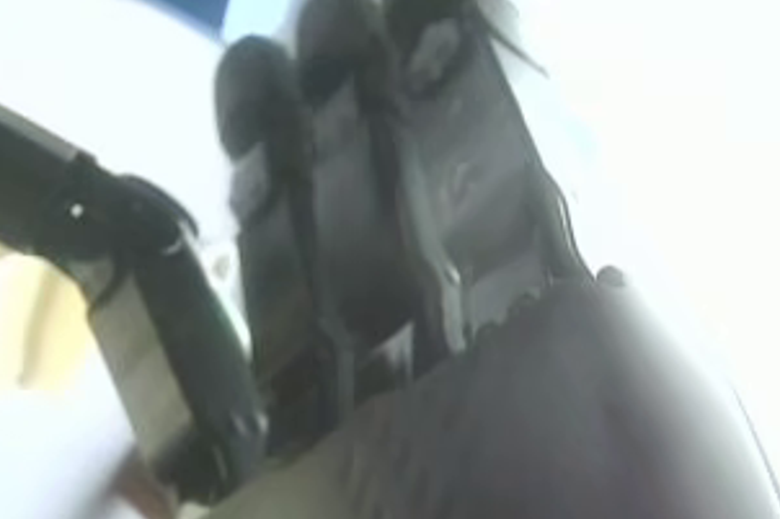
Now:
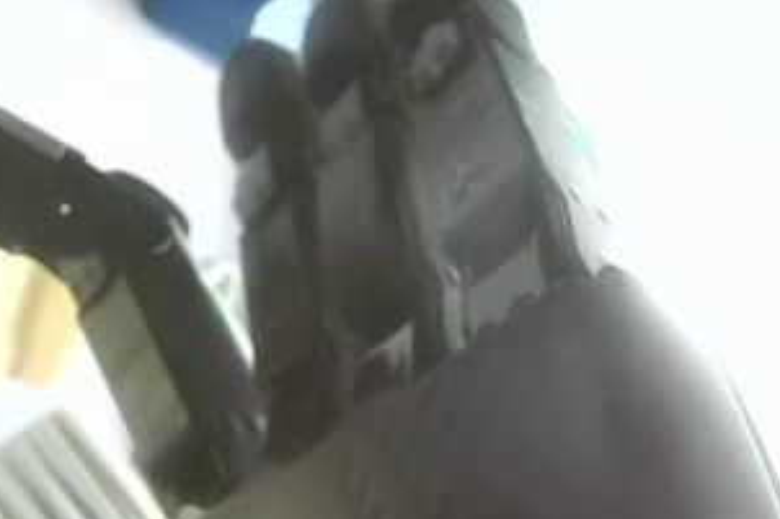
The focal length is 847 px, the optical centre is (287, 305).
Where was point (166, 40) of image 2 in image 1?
[142, 1]
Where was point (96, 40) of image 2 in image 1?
[67, 4]
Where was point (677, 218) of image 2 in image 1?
[702, 177]
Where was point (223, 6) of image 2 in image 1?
out of view
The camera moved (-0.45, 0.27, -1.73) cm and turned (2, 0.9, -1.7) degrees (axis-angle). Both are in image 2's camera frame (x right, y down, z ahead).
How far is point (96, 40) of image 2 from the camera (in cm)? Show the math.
Match in image 1: (67, 4)
Lens distortion: small
With the camera's turn undone = (67, 4) rotated by (-2, -0.9, 1.7) degrees = (64, 29)
Parallax in x = 64 − 96 = -32 px
Pixels from centre = 64 − 287 = -223 px
Depth = (focal length × move right − pixels from centre × move ahead) ÷ parallax = (847 × (-0.45) − (-223) × (-1.73)) ÷ (-32) = (-381.15 − 385.79) ÷ (-32) = -766.94 ÷ (-32) = 24.0 cm
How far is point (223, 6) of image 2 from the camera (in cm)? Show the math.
Match in image 1: out of view, so can't triangulate
Depth ≈ 23.3 cm
